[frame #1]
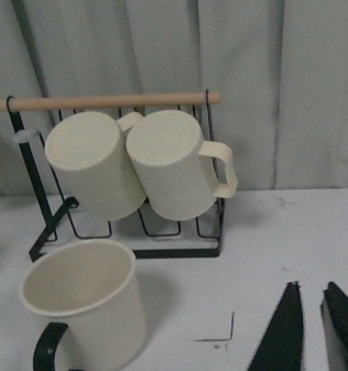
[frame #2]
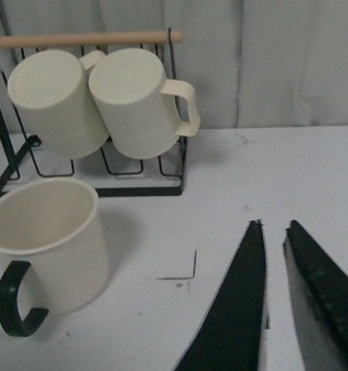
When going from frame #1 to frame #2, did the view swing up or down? down
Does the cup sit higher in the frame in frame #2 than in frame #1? yes
